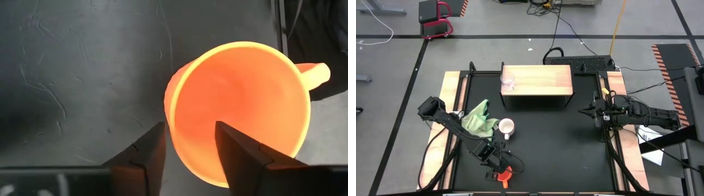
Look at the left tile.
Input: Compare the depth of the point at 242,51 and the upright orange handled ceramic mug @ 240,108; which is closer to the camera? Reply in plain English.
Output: In the depth comparison of the point at 242,51 and the upright orange handled ceramic mug @ 240,108, the closer one is the point at 242,51.
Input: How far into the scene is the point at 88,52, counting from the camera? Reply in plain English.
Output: From the lens, the point at 88,52 is about 17.5 centimeters away.
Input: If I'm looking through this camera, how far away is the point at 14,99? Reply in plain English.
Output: The point at 14,99 appears at a camera distance of 16.7 centimeters.
